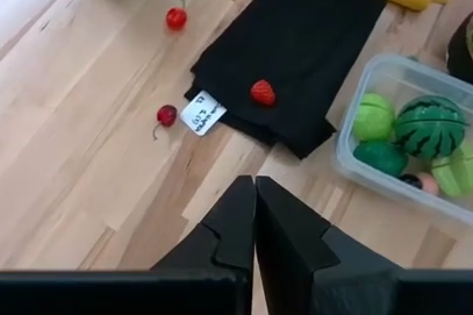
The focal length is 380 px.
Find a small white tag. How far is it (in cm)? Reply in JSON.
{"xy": [201, 114], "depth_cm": 41.4}
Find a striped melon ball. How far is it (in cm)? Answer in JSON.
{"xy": [430, 121], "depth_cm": 34.2}
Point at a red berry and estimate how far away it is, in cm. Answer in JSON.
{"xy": [263, 92], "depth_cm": 40.7}
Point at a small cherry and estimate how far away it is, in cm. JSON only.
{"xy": [178, 14], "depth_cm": 43.3}
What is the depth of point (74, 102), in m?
0.41
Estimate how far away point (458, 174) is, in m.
0.37
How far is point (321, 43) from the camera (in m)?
0.44
